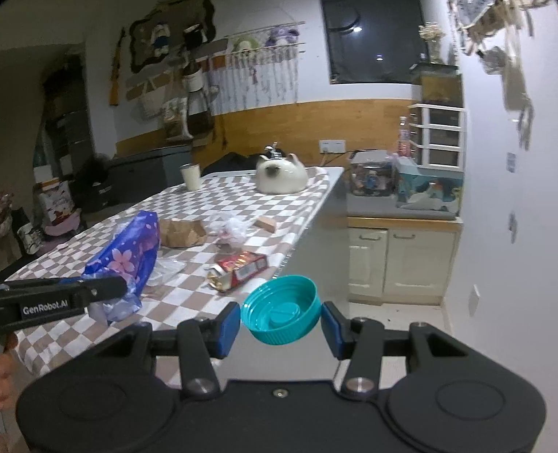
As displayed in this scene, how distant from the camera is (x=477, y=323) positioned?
738mm

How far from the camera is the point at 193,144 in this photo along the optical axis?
6.620 ft

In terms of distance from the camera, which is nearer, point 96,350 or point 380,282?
point 96,350

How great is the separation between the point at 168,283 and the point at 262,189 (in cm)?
50.2

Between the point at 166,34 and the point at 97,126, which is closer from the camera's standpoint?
the point at 166,34

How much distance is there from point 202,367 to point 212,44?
2.16 m

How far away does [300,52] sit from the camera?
1527 mm

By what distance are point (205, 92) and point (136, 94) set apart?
0.81 m

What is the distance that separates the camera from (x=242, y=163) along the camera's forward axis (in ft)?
5.44

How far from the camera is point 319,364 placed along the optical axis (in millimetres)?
743

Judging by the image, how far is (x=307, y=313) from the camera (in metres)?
0.12

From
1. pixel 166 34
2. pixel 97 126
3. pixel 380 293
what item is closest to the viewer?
pixel 380 293

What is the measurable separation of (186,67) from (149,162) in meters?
0.79

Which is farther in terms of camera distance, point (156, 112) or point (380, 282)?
point (156, 112)

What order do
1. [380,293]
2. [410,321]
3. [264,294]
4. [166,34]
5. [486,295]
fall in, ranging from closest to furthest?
[264,294]
[486,295]
[410,321]
[380,293]
[166,34]

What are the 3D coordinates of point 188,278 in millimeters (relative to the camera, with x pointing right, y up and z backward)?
(-150, -85, -426)

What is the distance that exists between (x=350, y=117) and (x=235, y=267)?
150.0cm

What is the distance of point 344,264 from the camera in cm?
107.8

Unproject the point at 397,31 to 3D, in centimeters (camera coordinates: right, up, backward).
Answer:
(76.9, 129.7, -131.0)

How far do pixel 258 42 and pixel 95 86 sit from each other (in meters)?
1.67

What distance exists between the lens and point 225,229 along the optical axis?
46.1cm

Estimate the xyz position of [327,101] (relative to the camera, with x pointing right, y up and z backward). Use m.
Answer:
(0.310, 0.811, -1.604)

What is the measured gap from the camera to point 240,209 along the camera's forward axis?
2.442ft
